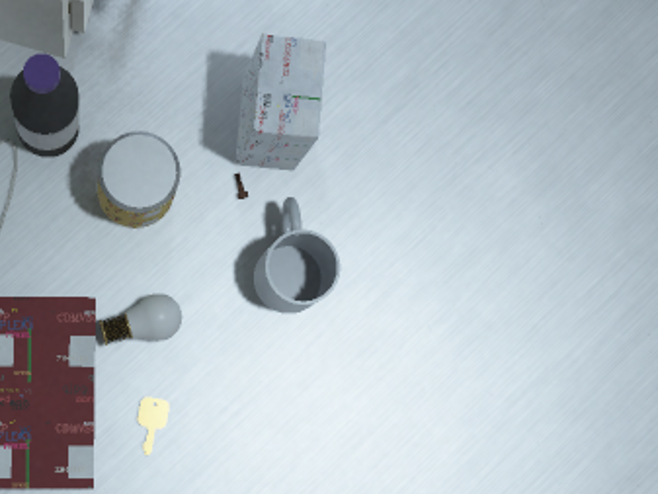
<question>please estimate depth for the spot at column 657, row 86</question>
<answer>Depth: 5.3 ft.</answer>
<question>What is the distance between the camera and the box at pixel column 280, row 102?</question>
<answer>Roughly 4.5 ft.</answer>
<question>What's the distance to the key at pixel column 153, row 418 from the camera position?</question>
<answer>Estimated at 4.9 ft.</answer>
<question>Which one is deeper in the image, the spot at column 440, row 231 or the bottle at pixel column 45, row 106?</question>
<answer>The spot at column 440, row 231 lies farther out.</answer>
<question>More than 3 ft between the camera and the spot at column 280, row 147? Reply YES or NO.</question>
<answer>YES</answer>
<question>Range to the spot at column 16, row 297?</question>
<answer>The depth is 4.8 ft.</answer>
